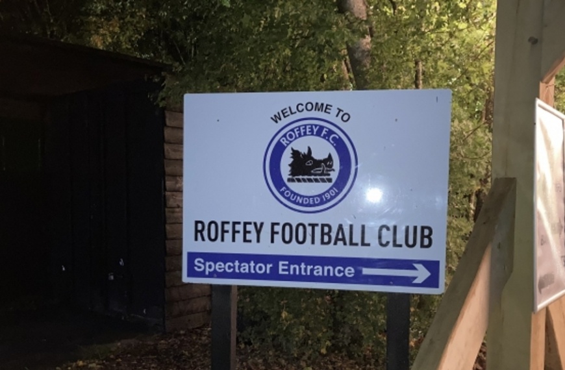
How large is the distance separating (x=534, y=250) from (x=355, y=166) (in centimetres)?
89

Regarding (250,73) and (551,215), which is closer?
(551,215)

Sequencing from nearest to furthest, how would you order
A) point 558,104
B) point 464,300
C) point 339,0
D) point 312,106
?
point 464,300 < point 312,106 < point 339,0 < point 558,104

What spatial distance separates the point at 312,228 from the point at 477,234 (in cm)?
74

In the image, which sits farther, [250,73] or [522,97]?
[250,73]

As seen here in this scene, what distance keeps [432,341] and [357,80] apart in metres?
2.40

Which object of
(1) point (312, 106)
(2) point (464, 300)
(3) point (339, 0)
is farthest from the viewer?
(3) point (339, 0)

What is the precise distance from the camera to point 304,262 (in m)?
2.39

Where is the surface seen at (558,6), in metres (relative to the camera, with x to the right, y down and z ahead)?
(1.27, -0.82, 2.36)

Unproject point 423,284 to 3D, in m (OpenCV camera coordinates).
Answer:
(0.63, 0.45, 2.29)

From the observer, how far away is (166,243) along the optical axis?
17.9ft

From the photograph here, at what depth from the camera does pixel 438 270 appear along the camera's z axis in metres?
2.28

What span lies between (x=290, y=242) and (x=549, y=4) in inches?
64.3

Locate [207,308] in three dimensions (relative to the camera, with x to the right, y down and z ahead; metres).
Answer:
(-0.87, 1.44, 5.96)

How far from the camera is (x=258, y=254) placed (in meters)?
2.45

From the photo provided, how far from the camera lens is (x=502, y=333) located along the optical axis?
249 cm

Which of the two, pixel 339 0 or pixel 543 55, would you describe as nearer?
pixel 543 55

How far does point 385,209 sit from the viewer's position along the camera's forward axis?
7.72ft

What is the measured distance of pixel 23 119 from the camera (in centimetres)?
696

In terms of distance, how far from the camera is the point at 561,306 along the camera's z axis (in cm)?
299

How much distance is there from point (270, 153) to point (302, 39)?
1570 millimetres

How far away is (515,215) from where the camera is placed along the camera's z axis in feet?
7.86

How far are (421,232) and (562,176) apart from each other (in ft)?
3.18
